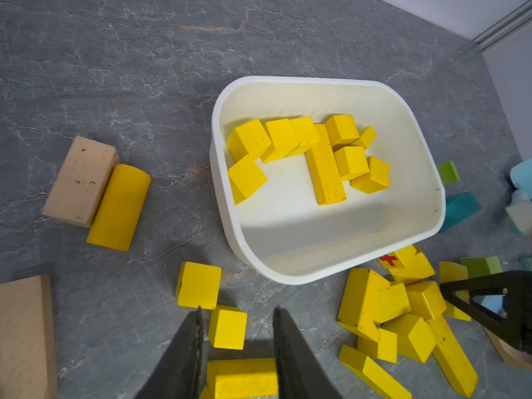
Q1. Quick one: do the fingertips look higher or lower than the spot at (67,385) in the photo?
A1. higher

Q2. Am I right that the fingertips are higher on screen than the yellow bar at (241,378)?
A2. yes

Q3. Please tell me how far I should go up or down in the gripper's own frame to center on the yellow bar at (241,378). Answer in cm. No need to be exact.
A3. down: 10

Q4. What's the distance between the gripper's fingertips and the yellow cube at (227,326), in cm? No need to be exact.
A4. 9

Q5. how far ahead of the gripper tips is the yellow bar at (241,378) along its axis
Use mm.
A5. 29

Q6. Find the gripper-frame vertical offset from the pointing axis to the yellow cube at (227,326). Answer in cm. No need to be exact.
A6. down: 8

